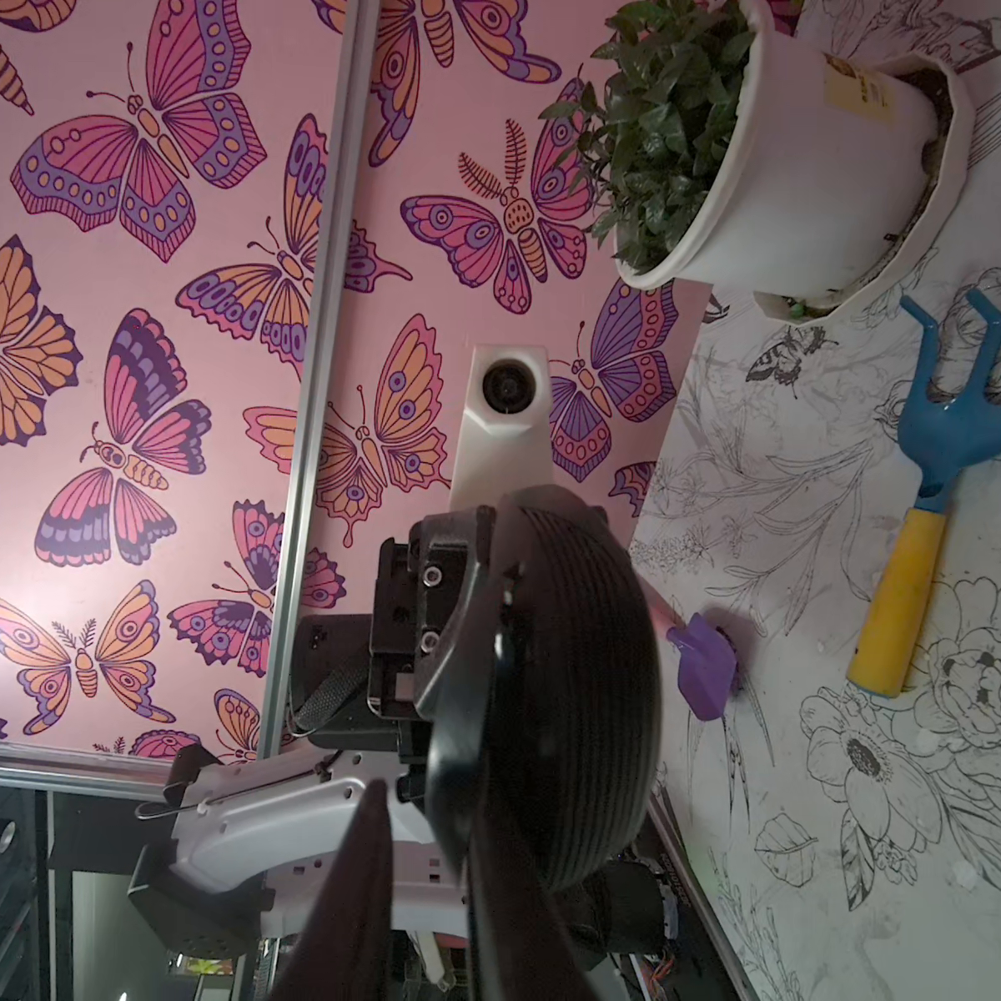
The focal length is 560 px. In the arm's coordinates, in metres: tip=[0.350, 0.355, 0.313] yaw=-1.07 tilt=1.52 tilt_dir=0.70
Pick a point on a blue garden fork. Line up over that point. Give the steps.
Blue garden fork: at (952, 435)
Going straight down, the gripper lands at: (432, 811)
Offset right in the picture: about -0.002 m
Offset up in the picture: about 0.220 m
Picture right, in the arm's axes = (cos(yaw), sin(yaw)) = (cos(-1.07), sin(-1.07)) = (0.480, -0.877)
Picture up, in the arm's axes = (-sin(yaw), cos(yaw)) = (0.877, 0.480)
Move = offset right * picture right + offset up * picture up = -0.002 * (0.480, -0.877) + 0.220 * (0.877, 0.480) = (0.192, 0.107) m
Goal = tip + move = (0.350, 0.355) + (0.192, 0.107) = (0.542, 0.462) m
Length of the move = sqrt(0.192^2 + 0.107^2) = 0.220 m
Lined up to begin with (within 0.02 m)? 0.220 >= 0.02, so no
